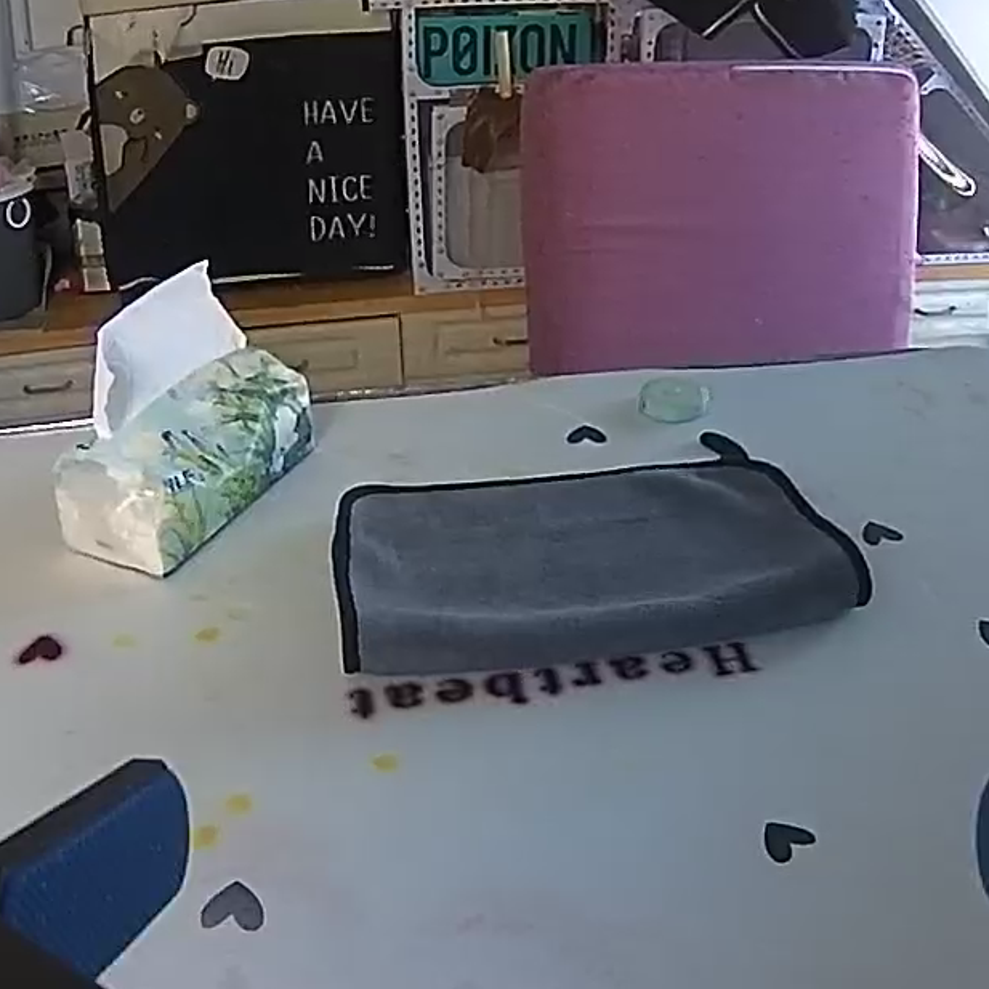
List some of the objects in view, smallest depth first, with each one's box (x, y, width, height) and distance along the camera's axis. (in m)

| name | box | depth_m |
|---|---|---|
| gray cloth | [333, 457, 539, 219] | 0.699 |
| floral tissue pack | [54, 268, 260, 309] | 0.716 |
| small green object | [638, 377, 74, 48] | 0.893 |
| pink chair | [523, 64, 397, 311] | 2.064 |
| black letter board | [98, 27, 311, 258] | 2.188 |

